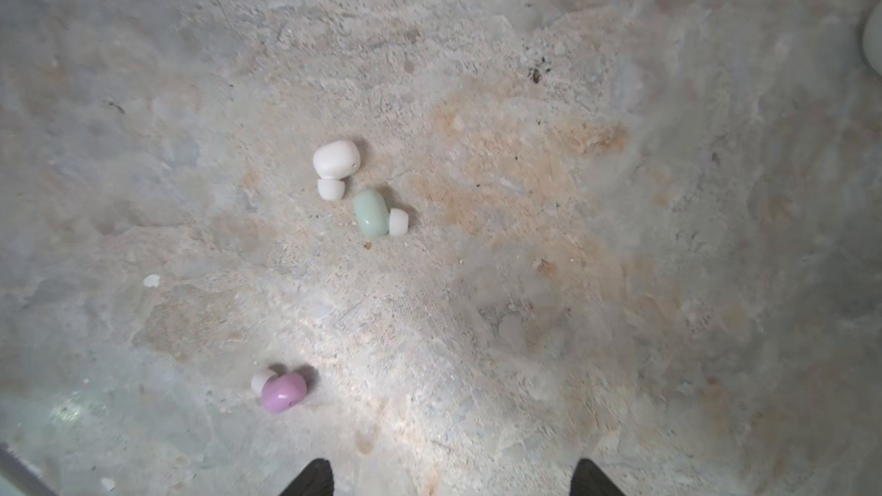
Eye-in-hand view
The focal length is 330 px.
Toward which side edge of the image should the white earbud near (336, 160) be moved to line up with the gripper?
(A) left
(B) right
B
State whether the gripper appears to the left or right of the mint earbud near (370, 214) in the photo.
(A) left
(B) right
B
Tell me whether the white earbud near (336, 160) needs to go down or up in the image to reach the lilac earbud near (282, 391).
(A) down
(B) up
A
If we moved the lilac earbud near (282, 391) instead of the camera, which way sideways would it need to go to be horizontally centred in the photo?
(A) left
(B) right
B
